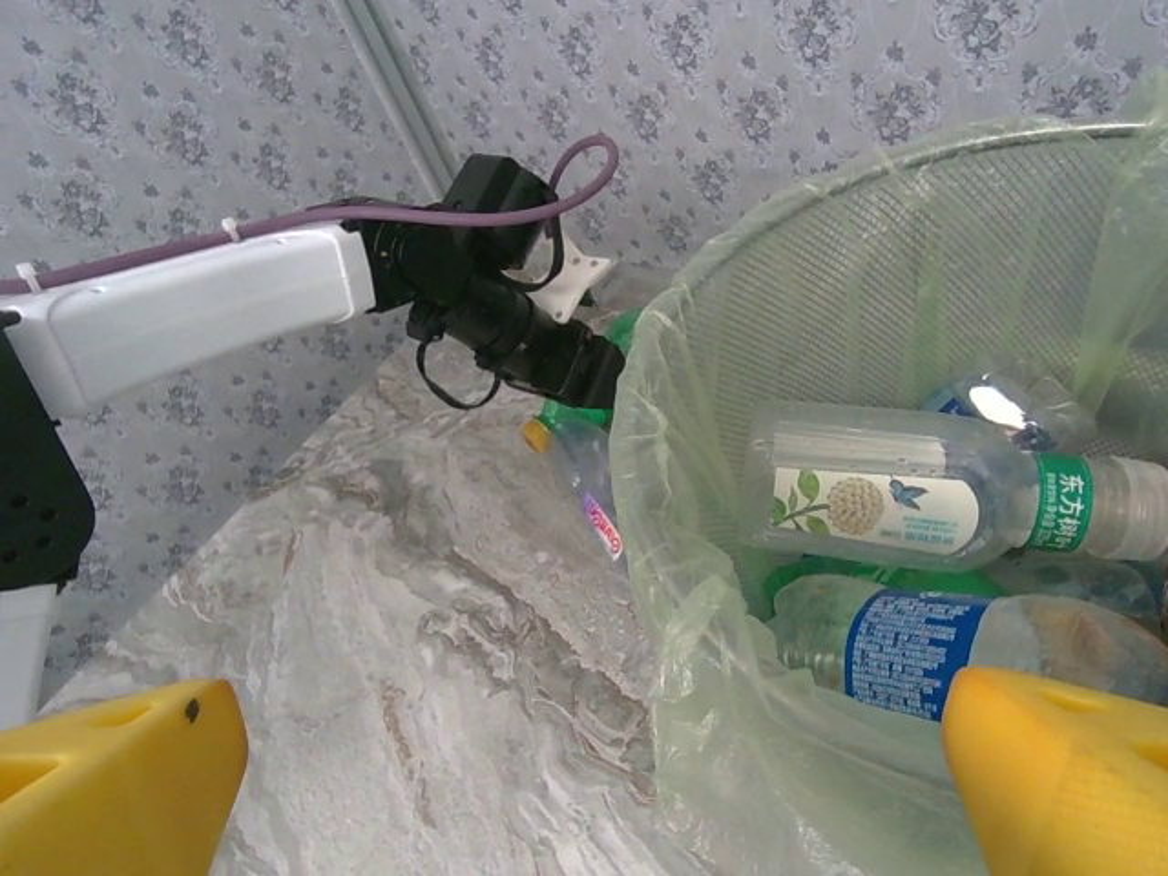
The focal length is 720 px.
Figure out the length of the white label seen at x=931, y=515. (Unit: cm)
7.7
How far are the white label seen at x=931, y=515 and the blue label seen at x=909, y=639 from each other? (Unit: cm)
6.5
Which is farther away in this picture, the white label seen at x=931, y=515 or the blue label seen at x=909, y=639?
white label
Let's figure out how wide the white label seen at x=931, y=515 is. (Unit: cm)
2.8
